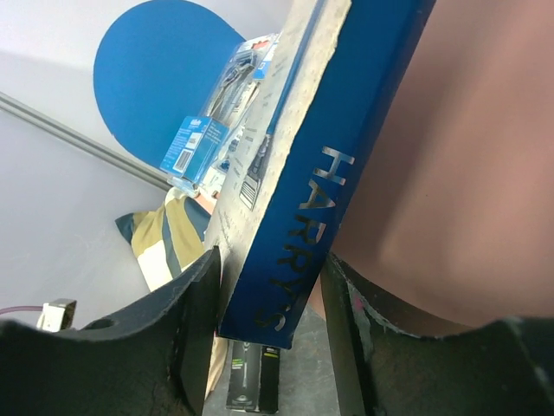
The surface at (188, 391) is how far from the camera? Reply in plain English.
The z-distance from the camera to the surface at (188, 391) is 8.7cm.

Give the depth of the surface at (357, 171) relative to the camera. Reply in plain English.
The z-distance from the camera to the surface at (357, 171) is 12.1cm.

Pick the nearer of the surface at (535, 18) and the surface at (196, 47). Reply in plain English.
Of the surface at (535, 18) and the surface at (196, 47), nearest the camera position is the surface at (535, 18).

